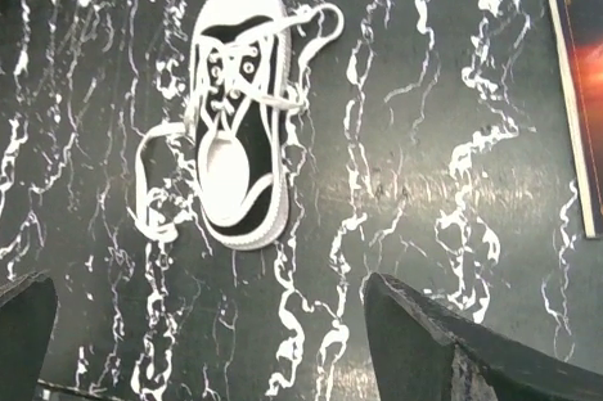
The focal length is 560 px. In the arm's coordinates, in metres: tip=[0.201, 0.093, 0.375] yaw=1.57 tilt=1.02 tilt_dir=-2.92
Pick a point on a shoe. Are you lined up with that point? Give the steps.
Shoe: pixel (243, 94)
Where the gripper would land if it went straight down: (364, 280)
Error right in the picture ≈ -0.087 m
Error up in the picture ≈ 0.158 m
Picture right, in the arm's axes = (cos(yaw), sin(yaw)) = (cos(1.57), sin(1.57)) = (0.001, 1.000)
Picture up, in the arm's axes = (-sin(yaw), cos(yaw)) = (-1.000, 0.001)
Move = error right × picture right + error up × picture up = -0.087 × (0.001, 1.000) + 0.158 × (-1.000, 0.001) = (-0.158, -0.087) m
New position = tip + move = (0.201, 0.093) + (-0.158, -0.087) = (0.043, 0.006) m
Distance to move = √((-0.158)² + (-0.087)²) = 0.180 m
Lined up (within 0.02 m)? 0.180 ≥ 0.02, so no
